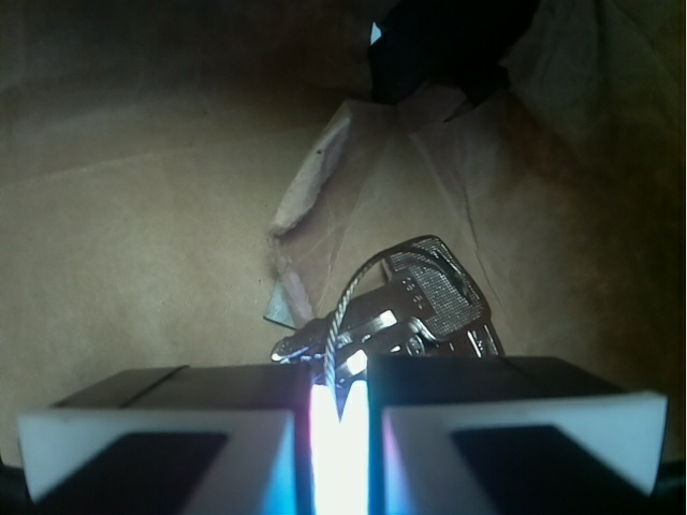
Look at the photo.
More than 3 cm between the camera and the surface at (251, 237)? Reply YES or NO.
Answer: YES
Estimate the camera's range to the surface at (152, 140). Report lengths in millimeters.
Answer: 79 mm
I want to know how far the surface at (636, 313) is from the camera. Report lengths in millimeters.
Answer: 79 mm
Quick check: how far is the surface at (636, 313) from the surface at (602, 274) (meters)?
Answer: 0.012 m
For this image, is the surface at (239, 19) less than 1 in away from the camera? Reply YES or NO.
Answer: NO
